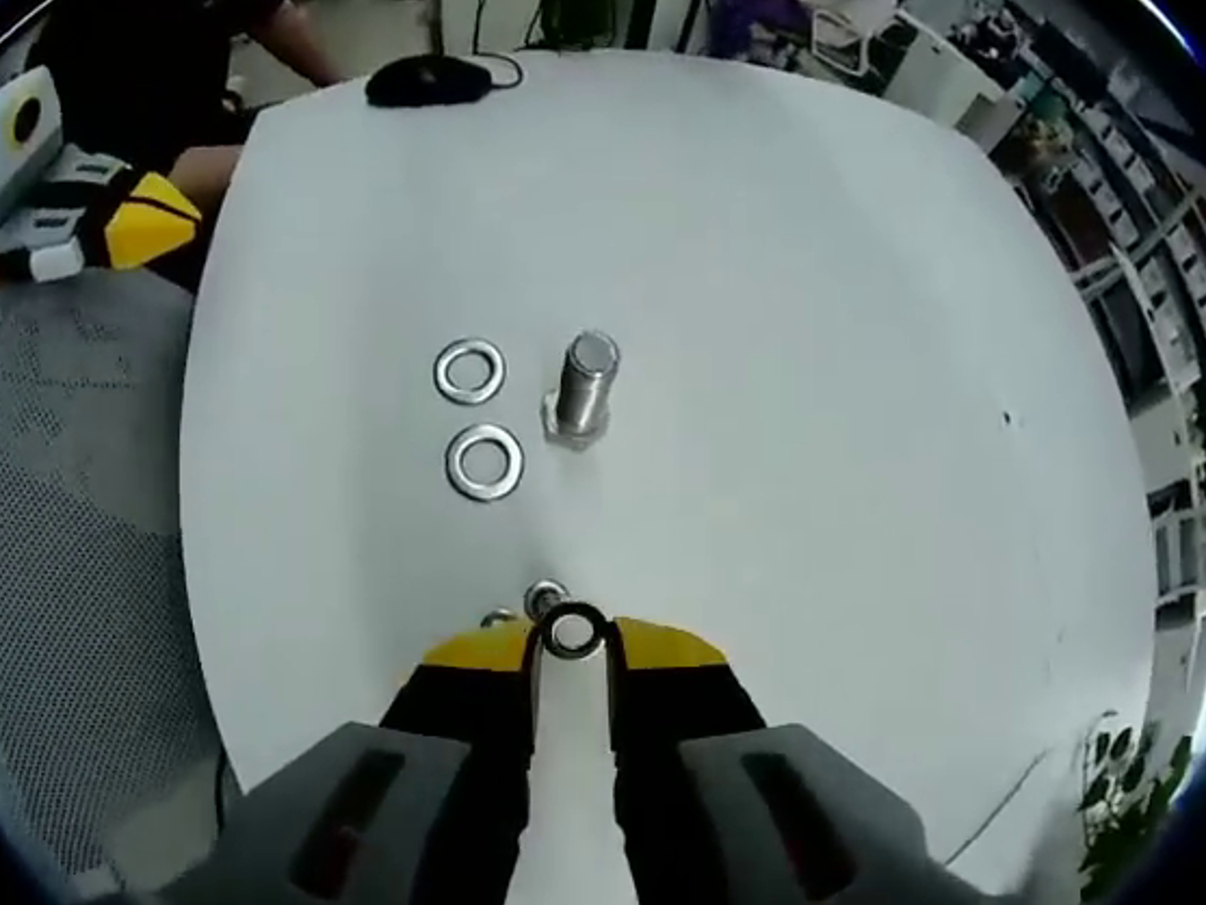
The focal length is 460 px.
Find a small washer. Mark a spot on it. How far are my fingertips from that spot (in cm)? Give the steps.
Where the fingertips would meet: pixel (594, 606), depth ≈ 12.8 cm
Small washer: pixel (475, 347), depth ≈ 23.2 cm
Ahead = object depth − fingertip depth = 23.2 − 12.8 = 10.4 cm
Right of the fingertips ≈ -5.3 cm
Down from the fingertips ≈ -9.3 cm
Distance = √(ahead² + right² + down²) = √(10.4² + (-5.3)² + (-9.3)²) = 14.9 cm
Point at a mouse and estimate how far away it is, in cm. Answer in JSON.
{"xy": [427, 79], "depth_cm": 29.6}
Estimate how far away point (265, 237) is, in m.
0.26
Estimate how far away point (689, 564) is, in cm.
20.1
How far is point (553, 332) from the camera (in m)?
0.24
